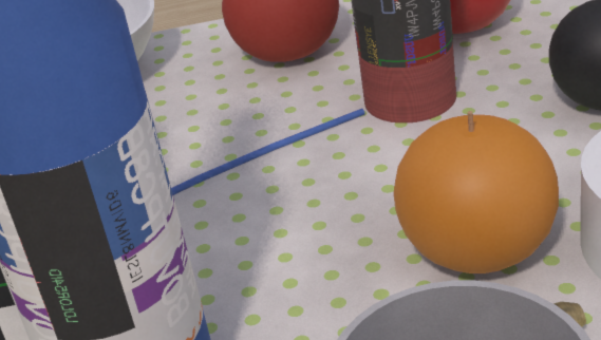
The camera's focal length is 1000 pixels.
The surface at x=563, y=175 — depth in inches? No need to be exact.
Its depth is about 22 inches.
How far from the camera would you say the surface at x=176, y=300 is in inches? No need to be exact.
The camera is 17 inches from the surface at x=176, y=300.
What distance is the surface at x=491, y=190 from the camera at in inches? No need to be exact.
18 inches, roughly.
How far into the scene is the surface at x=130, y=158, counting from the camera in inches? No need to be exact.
Roughly 15 inches from the viewpoint.
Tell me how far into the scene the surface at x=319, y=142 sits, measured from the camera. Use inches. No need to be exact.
The camera is 25 inches from the surface at x=319, y=142.
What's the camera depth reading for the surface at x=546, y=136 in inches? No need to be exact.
Roughly 23 inches from the viewpoint.
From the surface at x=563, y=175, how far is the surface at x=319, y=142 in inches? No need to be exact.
About 6 inches.
